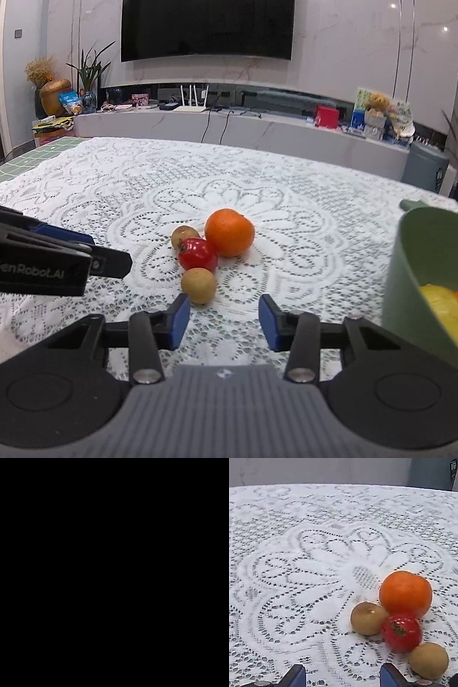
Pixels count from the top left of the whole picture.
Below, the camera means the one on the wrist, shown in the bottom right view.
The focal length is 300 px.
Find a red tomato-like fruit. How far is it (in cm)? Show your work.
Position in the image: (402, 631)
Endpoints: (381, 635), (422, 635)
Span in pixels = 422 - 381 = 41 px
True span ~ 2.9 cm
Distance from the camera = focal length * true span / span in pixels = 300 * 2.9 / 41 = 21.2 cm
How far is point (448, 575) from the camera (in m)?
0.318
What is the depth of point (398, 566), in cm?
32.3
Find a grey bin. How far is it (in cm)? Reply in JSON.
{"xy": [435, 461], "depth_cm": 136.0}
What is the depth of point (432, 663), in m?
0.196
